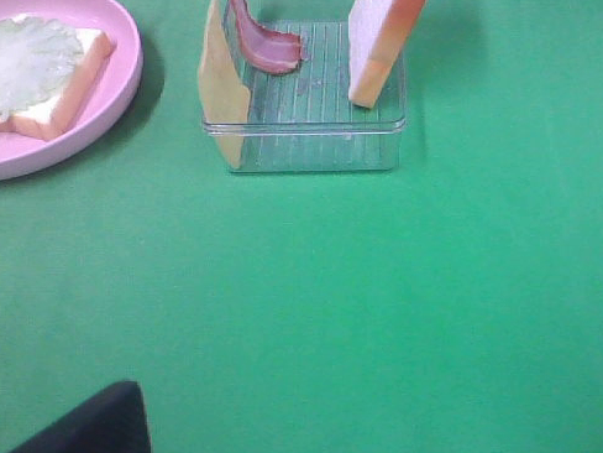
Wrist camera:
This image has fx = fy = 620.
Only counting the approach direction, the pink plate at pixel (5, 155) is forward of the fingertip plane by 33.9 centimeters.
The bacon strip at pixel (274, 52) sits 43.4 centimeters from the gripper's fingertips.
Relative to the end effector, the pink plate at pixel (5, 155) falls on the left.
